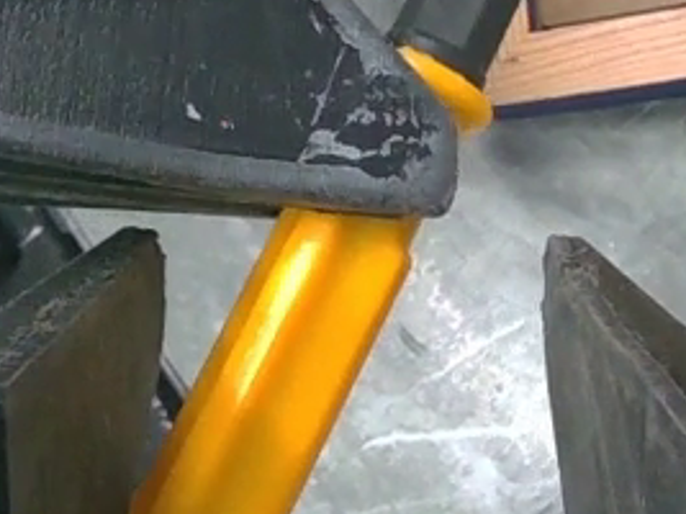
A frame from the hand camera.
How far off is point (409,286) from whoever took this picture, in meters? Approx. 0.266m.
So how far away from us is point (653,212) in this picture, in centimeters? Approx. 24.0cm.
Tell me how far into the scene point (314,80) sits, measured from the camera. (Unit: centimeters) Approx. 12.9cm.
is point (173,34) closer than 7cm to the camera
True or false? False.
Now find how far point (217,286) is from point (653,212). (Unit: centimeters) Approx. 11.3cm.
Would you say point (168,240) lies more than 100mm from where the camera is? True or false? True.
